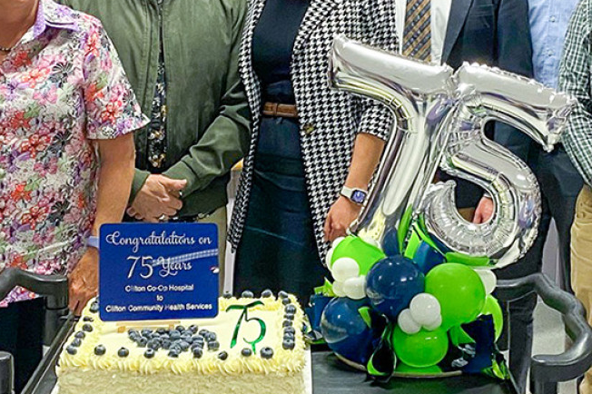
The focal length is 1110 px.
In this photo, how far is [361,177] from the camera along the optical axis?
2349 millimetres

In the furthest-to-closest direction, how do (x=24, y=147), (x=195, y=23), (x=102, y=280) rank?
(x=195, y=23)
(x=24, y=147)
(x=102, y=280)

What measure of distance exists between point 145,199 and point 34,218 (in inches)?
12.6

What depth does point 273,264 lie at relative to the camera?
2.55 meters

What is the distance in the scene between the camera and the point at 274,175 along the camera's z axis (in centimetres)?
250

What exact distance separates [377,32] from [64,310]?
3.19ft

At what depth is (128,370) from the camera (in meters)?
1.39

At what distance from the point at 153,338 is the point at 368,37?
1144mm

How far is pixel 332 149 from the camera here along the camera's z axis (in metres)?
2.43

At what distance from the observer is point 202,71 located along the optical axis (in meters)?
2.54

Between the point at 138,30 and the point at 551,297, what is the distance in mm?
1253

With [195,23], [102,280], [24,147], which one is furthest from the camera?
[195,23]

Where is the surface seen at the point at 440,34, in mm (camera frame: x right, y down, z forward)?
(354, -398, 2686)

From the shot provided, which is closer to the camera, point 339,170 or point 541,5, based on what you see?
point 339,170

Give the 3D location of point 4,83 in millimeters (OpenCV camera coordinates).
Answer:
(-549, -216, 2106)

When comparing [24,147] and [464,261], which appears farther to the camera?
[24,147]

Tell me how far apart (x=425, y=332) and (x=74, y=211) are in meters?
0.96

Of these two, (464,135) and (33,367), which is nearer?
(464,135)

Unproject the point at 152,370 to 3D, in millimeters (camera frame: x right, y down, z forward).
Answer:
(-177, 215, 1392)

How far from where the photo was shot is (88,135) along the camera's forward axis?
2.19 m

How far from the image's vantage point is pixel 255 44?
8.16ft

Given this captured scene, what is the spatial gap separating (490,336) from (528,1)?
5.61 ft

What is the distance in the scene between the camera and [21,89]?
2099 mm
